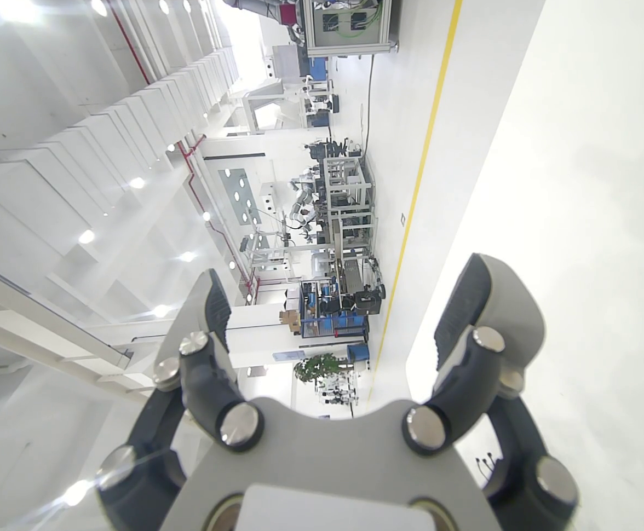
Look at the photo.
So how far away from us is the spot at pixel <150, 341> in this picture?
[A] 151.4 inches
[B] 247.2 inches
[A]

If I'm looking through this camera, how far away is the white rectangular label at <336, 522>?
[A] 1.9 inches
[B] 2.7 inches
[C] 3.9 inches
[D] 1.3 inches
[A]

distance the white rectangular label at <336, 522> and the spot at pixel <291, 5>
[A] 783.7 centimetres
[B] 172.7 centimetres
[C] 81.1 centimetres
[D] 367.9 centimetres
[D]

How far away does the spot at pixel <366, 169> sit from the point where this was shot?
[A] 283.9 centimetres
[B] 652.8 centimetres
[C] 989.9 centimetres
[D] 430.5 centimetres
[D]

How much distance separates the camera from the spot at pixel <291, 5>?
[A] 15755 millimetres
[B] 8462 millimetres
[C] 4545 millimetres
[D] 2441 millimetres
[D]

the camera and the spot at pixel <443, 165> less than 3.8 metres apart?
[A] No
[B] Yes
[B]

